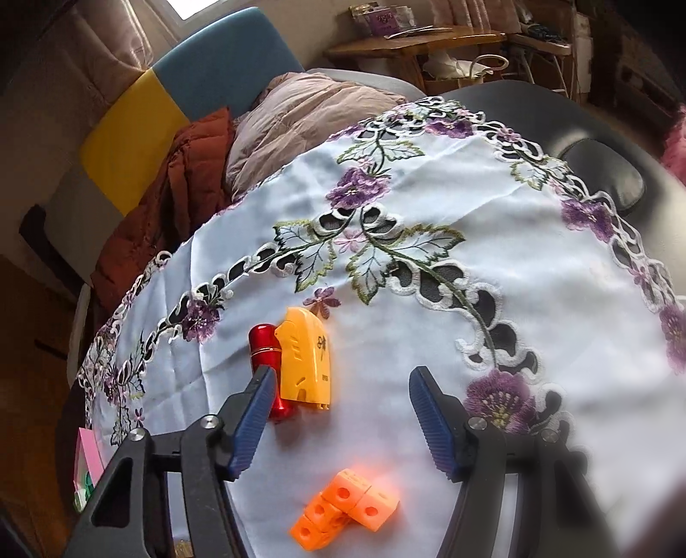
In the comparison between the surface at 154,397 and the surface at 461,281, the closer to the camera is the surface at 461,281.
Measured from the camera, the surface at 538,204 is 17 centimetres away.
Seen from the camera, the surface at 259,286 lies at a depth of 24 centimetres.
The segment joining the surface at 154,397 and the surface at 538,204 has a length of 43 centimetres.
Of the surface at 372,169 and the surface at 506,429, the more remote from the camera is the surface at 372,169.
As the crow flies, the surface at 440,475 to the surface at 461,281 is 13 centimetres.
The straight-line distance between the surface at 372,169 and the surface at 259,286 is 17 centimetres.
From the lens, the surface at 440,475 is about 12 centimetres away.
